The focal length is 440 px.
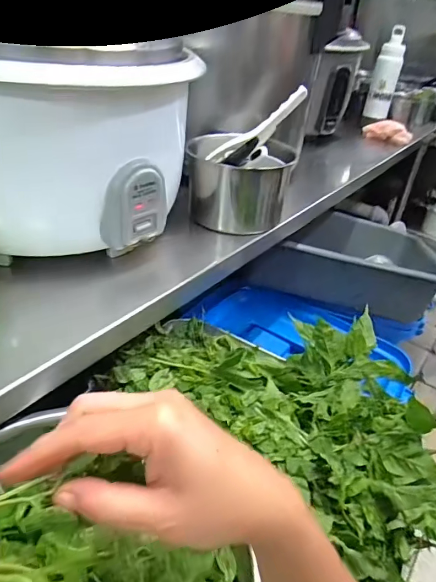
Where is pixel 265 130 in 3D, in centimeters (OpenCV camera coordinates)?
(8.4, -28.6, 78.6)

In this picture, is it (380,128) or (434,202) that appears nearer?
(380,128)

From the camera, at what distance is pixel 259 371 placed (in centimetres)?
67.0

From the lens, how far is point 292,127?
93.7 centimetres

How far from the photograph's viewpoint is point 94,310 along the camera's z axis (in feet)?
2.290

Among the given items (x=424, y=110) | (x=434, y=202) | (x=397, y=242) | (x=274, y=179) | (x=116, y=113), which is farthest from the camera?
(x=434, y=202)

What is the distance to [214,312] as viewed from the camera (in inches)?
42.68

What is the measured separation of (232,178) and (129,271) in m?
0.237

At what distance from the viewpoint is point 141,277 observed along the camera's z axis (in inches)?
27.87

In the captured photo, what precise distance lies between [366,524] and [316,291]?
2.156ft

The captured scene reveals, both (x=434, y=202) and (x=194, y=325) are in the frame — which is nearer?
(x=194, y=325)

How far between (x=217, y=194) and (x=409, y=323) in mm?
573

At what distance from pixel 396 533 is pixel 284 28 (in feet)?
2.724

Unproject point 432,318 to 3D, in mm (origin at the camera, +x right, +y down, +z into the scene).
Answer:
(1014, 131, 2086)

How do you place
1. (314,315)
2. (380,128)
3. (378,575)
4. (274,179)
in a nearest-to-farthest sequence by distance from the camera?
(378,575) → (274,179) → (314,315) → (380,128)

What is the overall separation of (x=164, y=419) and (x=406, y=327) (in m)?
0.937

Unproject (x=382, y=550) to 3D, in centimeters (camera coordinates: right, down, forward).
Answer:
(17.4, 27.5, 46.7)

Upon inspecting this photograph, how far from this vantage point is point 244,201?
0.771 meters

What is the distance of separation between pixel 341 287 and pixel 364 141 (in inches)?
23.69

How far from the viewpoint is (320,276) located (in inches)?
41.35

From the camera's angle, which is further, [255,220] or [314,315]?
[314,315]

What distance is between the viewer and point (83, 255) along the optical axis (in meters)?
0.670

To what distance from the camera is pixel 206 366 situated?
2.153ft
